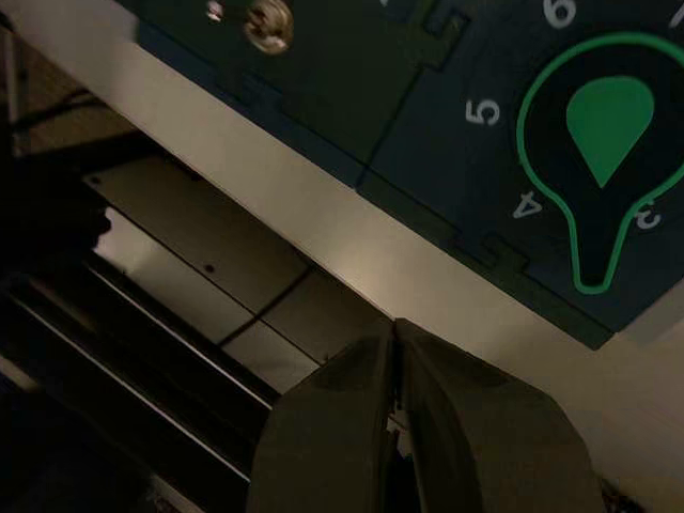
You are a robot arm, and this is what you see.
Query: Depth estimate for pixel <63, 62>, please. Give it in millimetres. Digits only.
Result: 311
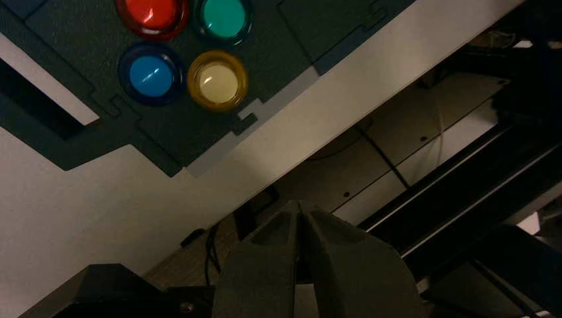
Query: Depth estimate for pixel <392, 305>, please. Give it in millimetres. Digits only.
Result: 69
